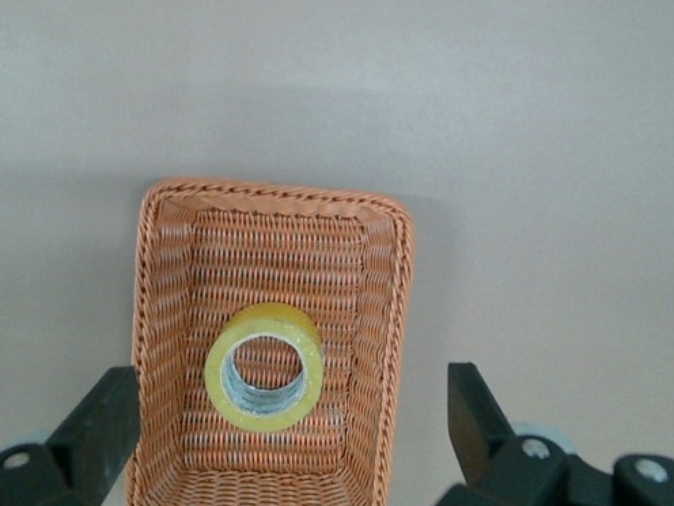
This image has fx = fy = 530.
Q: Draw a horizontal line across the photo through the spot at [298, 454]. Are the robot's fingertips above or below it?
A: above
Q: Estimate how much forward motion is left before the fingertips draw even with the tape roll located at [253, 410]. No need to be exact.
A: 31 cm
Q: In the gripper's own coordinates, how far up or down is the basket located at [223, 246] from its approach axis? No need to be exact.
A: down 5 cm
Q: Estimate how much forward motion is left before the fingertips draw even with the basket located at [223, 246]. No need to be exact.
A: 36 cm
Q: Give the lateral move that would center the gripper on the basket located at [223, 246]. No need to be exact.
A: left 9 cm
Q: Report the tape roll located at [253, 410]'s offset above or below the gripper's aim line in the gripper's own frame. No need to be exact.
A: down 19 cm
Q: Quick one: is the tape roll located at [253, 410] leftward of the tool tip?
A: yes
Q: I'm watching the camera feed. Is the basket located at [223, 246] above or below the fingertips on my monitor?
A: above
